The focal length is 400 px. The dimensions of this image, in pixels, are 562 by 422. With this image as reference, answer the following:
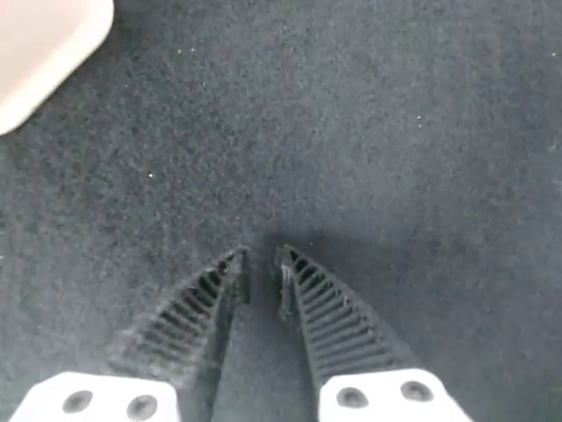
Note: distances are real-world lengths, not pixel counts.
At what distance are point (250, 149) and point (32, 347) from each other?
3.97 inches

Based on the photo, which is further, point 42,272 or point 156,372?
point 42,272

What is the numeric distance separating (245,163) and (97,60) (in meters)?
0.069

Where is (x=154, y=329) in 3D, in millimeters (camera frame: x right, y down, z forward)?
(-28, 29, 91)

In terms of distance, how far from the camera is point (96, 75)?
0.150m

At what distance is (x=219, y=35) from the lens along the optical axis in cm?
15.4

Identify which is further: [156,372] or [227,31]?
[227,31]

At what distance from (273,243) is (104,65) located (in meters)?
0.093

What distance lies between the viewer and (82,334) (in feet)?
0.449

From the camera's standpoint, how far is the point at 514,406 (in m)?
0.152

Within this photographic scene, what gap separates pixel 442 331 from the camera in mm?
153

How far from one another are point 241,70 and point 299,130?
0.100 feet

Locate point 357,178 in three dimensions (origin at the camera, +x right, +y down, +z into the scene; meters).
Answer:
(0.032, -0.010, 0.154)

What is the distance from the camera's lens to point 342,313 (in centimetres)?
9.9

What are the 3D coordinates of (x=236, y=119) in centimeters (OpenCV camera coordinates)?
(-1.4, -3.0, 14.5)

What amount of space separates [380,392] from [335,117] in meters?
0.105

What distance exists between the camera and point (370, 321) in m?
0.095

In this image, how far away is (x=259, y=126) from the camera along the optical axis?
0.145 meters

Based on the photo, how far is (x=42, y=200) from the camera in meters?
0.139

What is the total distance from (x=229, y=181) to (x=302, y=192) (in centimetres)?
2.7
